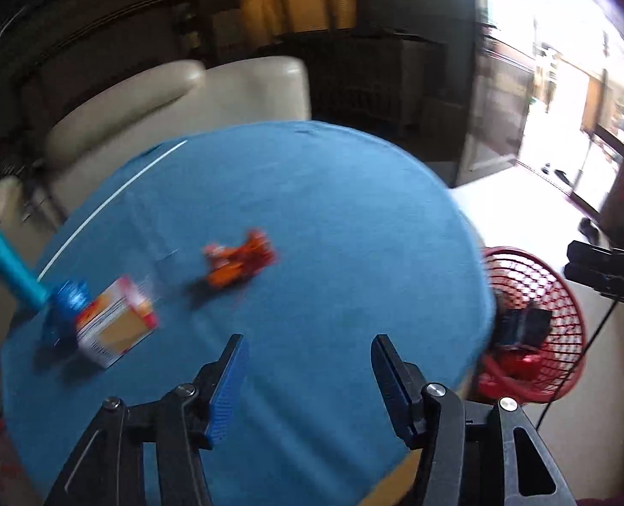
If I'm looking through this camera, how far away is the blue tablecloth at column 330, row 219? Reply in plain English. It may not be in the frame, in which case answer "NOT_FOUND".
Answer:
It's about 32.6 cm away.
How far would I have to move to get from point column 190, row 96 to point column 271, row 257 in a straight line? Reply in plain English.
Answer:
That's roughly 65.2 cm.
